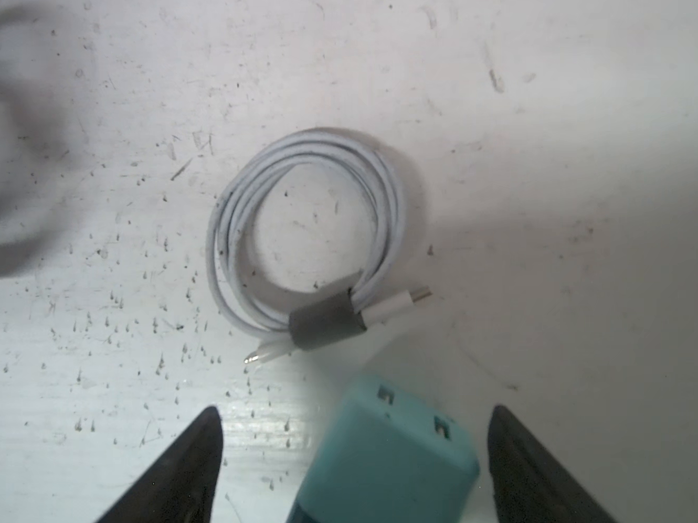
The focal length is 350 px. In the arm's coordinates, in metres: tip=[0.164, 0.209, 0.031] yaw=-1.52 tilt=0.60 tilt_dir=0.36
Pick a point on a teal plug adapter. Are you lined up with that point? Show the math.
Teal plug adapter: at (383, 469)
Where the gripper would land if lowered straight down: (357, 424)
Error right in the picture ≈ 0.008 m
Error up in the picture ≈ -0.009 m
Picture right, in the arm's axes = (cos(yaw), sin(yaw)) = (cos(-1.52), sin(-1.52)) = (0.051, -0.999)
Picture up, in the arm's axes = (-sin(yaw), cos(yaw)) = (0.999, 0.051)
Move = error right * picture right + error up * picture up = 0.008 * (0.051, -0.999) + (-0.009) * (0.999, 0.051) = (-0.009, -0.008) m
Goal = tip + move = (0.164, 0.209) + (-0.009, -0.008) = (0.155, 0.201) m
Length of the move = sqrt((-0.009)^2 + (-0.008)^2) = 0.012 m
Lined up (within 0.02 m)? 0.012 < 0.02, so yes
